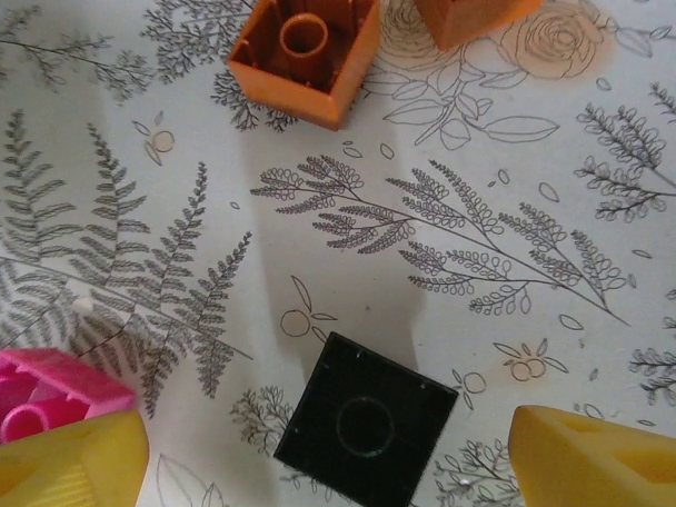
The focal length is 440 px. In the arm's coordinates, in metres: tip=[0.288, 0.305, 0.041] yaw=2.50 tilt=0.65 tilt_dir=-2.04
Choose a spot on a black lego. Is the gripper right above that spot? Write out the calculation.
Black lego: pixel (367, 425)
Spot straight below the gripper: (331, 427)
Offset right in the image ≈ 0.009 m
Offset up in the image ≈ 0.000 m
Image right, in the arm's axes = (cos(yaw), sin(yaw)) = (cos(2.50), sin(2.50)) = (-0.801, 0.598)
Image up, in the arm's axes = (-sin(yaw), cos(yaw)) = (-0.598, -0.801)
Move = offset right × image right + offset up × image up = 0.009 × (-0.801, 0.598) + 0.000 × (-0.598, -0.801) = (-0.007, 0.005) m
New position = tip + move = (0.288, 0.305) + (-0.007, 0.005) = (0.281, 0.310) m
Length of the move = √((-0.007)² + 0.005²) = 0.009 m
Lined up (within 0.02 m)? 0.009 < 0.02, so yes
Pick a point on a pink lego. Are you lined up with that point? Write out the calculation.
Pink lego: pixel (31, 401)
Spot straight below the gripper: (331, 427)
Offset right in the image ≈ -0.084 m
Offset up in the image ≈ 0.005 m
Image right, in the arm's axes = (cos(yaw), sin(yaw)) = (cos(2.50), sin(2.50)) = (-0.801, 0.598)
Image up, in the arm's axes = (-sin(yaw), cos(yaw)) = (-0.598, -0.801)
Move = offset right × image right + offset up × image up = -0.084 × (-0.801, 0.598) + 0.005 × (-0.598, -0.801) = (0.064, -0.054) m
New position = tip + move = (0.288, 0.305) + (0.064, -0.054) = (0.352, 0.251) m
Length of the move = √(0.064² + (-0.054)²) = 0.084 m
Lined up (within 0.02 m)? 0.084 ≥ 0.02, so no
